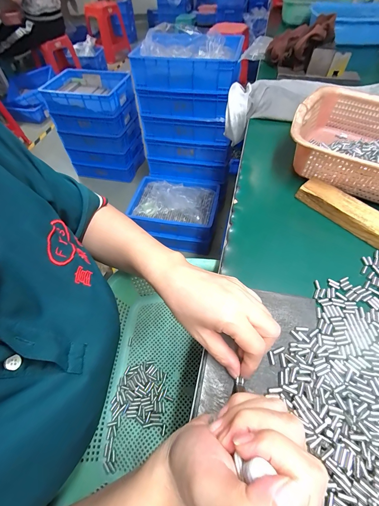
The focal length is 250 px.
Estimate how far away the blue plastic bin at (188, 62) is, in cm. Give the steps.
Edge pixels: (128, 56), (240, 66)
Real size ≈ 44.7 cm
Size in the image = √((240 − 128)² + (66 − 56)²) = 112 px
Distance = focal length × real size ÷ size in the image = 250 × 44.7 ÷ 112 = 99.8 cm
